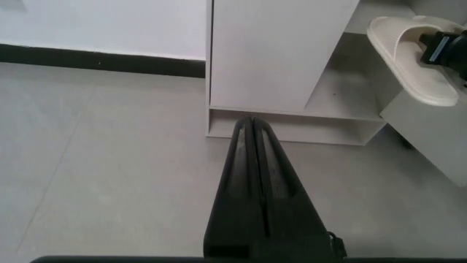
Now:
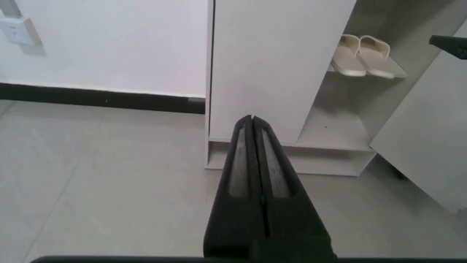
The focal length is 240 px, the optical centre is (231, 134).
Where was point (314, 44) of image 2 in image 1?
[332, 0]
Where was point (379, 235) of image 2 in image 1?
[380, 205]
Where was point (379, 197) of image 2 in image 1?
[383, 167]
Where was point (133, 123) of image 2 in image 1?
[130, 88]
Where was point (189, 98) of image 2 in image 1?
[188, 61]
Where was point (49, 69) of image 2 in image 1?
[32, 27]
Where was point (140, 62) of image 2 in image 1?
[133, 19]
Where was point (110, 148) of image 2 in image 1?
[107, 115]
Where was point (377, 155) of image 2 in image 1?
[387, 124]
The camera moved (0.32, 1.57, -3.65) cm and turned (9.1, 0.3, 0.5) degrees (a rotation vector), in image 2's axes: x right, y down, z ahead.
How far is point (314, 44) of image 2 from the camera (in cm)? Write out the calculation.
In image 1: (332, 0)
Lens distortion: small
Corrected for the turn = (332, 0) rotated by (-9.1, -0.3, -0.5) degrees = (323, 46)
Disparity in x = 323 − 314 = 9 px, too small to triangulate
Depth by eye ≈ 47.3 cm
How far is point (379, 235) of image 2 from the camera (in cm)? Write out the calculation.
In image 1: (380, 205)
Lens distortion: small
Corrected for the turn = (380, 205) rotated by (-9.1, -0.3, -0.5) degrees = (388, 247)
Disparity in y = 247 − 235 = 12 px
Pixels from centre = 247 − 134 = 113 px
Depth = (focal length × move down − pixels from centre × move ahead) / disparity = (240 × 1.57 − 113 × (-3.65)) / 12 = (376.8 − (-412.45)) / 12 = 789.25 / 12 = 65.8 cm
